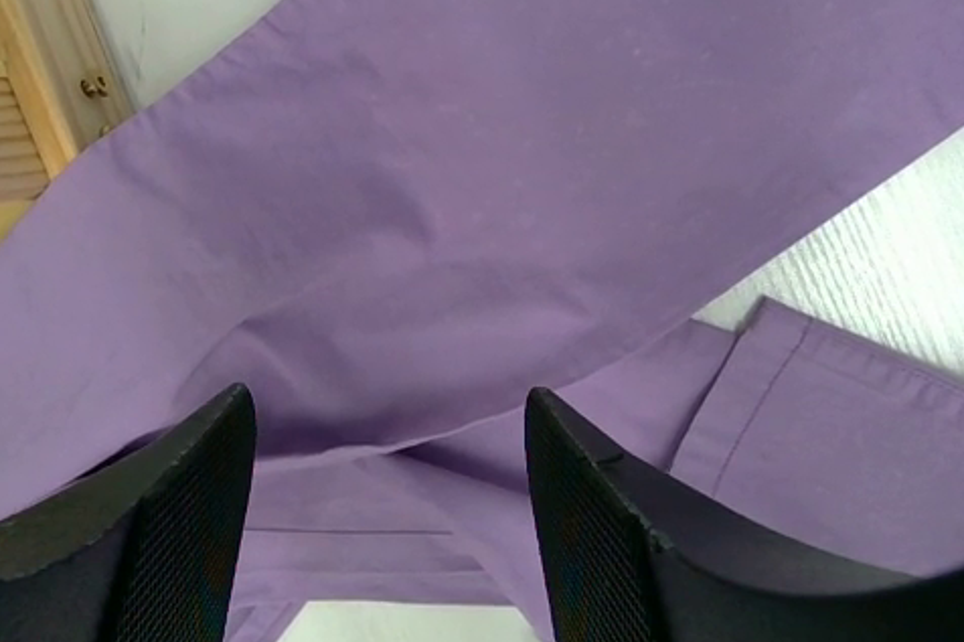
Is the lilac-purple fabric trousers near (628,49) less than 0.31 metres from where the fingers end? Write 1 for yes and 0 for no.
1
